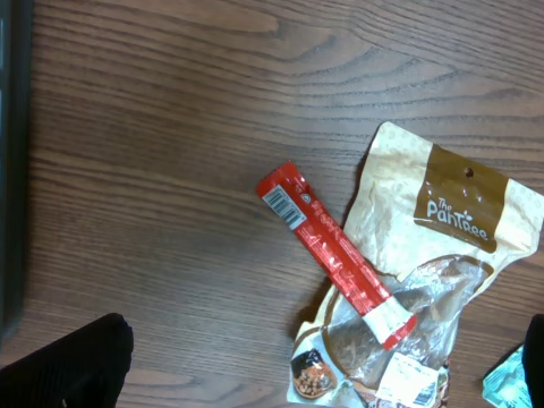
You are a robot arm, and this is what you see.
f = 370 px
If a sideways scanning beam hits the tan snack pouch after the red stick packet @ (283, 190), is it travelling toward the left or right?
Right.

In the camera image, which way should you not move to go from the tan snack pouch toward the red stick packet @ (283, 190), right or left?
Right.

